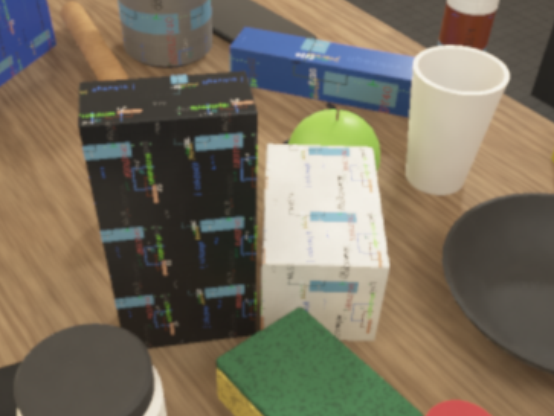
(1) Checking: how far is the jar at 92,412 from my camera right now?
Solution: 27.6 cm.
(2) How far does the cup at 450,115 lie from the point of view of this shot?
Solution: 50.1 cm.
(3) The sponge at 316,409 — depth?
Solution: 35.9 cm.
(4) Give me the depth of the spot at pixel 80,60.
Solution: 70.2 cm.
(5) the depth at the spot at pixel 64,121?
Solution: 62.1 cm.
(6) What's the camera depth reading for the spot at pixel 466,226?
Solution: 48.4 cm.
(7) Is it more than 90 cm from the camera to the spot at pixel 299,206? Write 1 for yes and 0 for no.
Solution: 0
